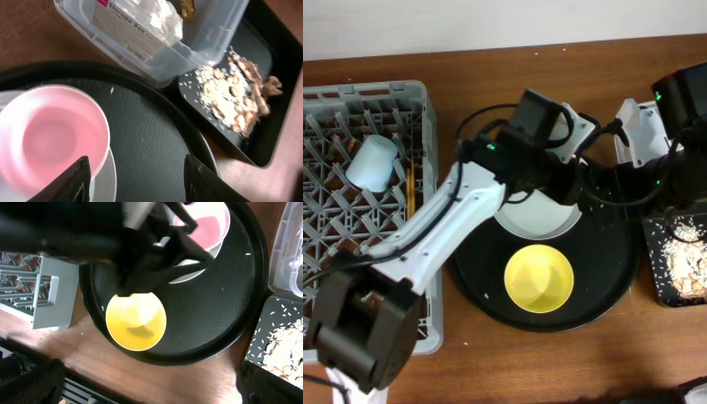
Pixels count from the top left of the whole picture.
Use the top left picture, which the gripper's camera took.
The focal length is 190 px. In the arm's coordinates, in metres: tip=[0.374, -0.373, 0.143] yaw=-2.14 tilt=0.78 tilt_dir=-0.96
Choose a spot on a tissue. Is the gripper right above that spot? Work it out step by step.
Tissue: at (152, 5)
Spot straight below the gripper: (94, 154)
Offset right in the picture ≈ 0.057 m
Offset up in the picture ≈ 0.187 m
Picture right, in the arm's axes = (cos(yaw), sin(yaw)) = (cos(-2.14), sin(-2.14)) = (-0.539, -0.842)
Picture up, in the arm's axes = (-sin(yaw), cos(yaw)) = (0.842, -0.539)
Move = offset right × picture right + offset up × picture up = 0.057 × (-0.539, -0.842) + 0.187 × (0.842, -0.539) = (0.127, -0.149) m
New position = tip + move = (0.374, -0.373) + (0.127, -0.149) = (0.501, -0.522) m
Distance to move = √(0.127² + (-0.149)²) = 0.196 m
Lined up (within 0.02 m)? 0.196 ≥ 0.02, so no
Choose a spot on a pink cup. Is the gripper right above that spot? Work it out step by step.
Pink cup: at (49, 139)
Spot straight below the gripper: (94, 154)
Offset right in the picture ≈ -0.050 m
Offset up in the picture ≈ 0.017 m
Picture right, in the arm's axes = (cos(yaw), sin(yaw)) = (cos(-2.14), sin(-2.14)) = (-0.539, -0.842)
Picture up, in the arm's axes = (-sin(yaw), cos(yaw)) = (0.842, -0.539)
Move = offset right × picture right + offset up × picture up = -0.050 × (-0.539, -0.842) + 0.017 × (0.842, -0.539) = (0.041, 0.033) m
New position = tip + move = (0.374, -0.373) + (0.041, 0.033) = (0.415, -0.340) m
Distance to move = √(0.041² + 0.033²) = 0.053 m
Lined up (within 0.02 m)? 0.053 ≥ 0.02, so no
